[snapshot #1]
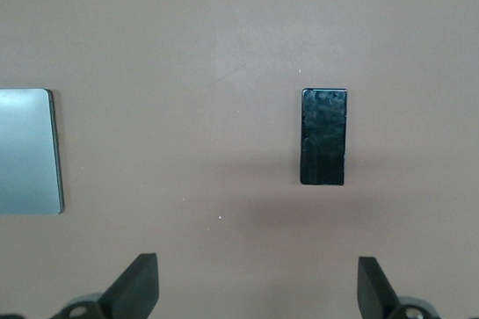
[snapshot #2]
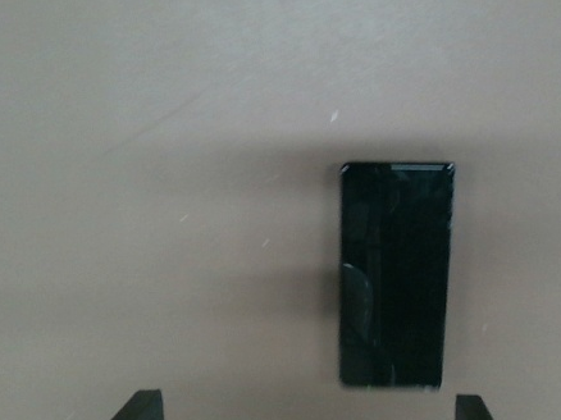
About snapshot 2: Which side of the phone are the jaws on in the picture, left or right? left
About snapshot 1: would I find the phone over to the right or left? right
